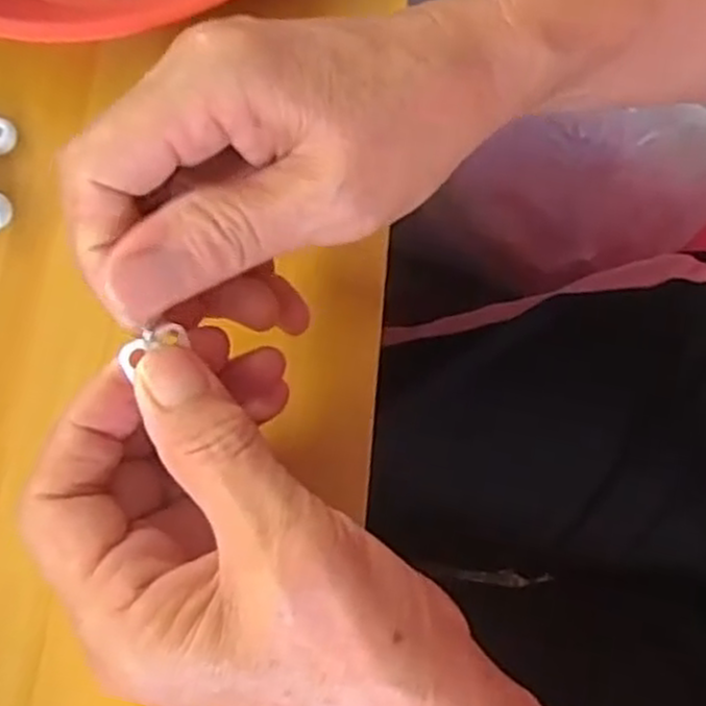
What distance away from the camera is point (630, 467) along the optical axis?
1.341ft

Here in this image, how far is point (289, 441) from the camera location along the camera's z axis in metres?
0.267

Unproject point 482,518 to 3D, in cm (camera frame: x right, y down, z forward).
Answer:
(7.0, 8.8, 42.2)

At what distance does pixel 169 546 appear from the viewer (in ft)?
0.691

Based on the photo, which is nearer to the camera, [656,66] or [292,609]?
[292,609]

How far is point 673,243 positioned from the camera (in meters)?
0.524

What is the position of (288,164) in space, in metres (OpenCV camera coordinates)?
(-0.016, -0.049, 0.204)

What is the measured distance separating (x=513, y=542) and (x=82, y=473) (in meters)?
0.269

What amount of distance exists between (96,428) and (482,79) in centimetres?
13.7

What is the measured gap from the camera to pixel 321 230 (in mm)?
204

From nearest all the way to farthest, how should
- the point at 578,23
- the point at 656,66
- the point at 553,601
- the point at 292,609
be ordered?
the point at 292,609
the point at 578,23
the point at 656,66
the point at 553,601

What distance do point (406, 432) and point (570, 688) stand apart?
14.9 centimetres

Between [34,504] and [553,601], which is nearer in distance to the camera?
[34,504]

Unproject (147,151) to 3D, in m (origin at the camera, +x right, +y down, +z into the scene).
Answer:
(-0.050, -0.049, 0.196)

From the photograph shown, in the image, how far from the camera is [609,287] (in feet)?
1.403

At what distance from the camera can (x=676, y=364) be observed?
0.400 meters

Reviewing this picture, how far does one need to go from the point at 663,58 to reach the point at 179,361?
0.187 meters

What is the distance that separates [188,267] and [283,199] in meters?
0.029

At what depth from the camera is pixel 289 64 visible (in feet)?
0.635

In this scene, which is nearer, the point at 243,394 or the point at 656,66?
the point at 243,394

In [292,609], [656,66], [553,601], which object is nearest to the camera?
[292,609]

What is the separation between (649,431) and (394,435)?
136 mm

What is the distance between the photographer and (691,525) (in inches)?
15.55
